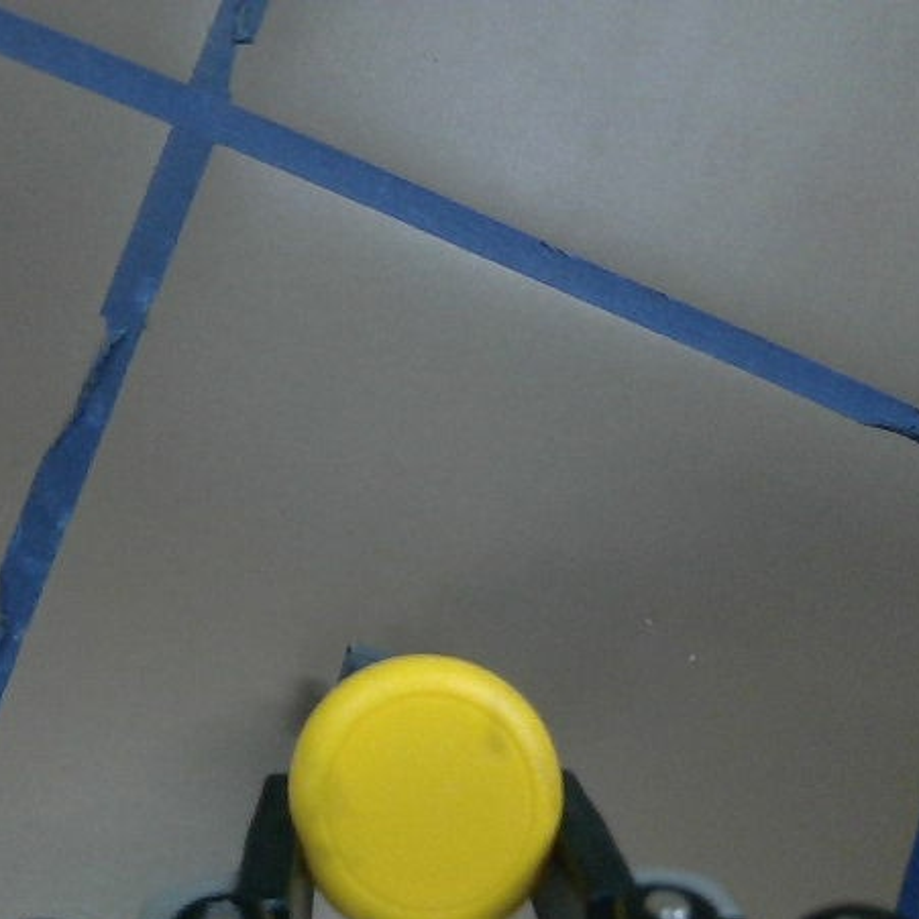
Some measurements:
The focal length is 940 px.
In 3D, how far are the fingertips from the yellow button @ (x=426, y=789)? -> 21 millimetres
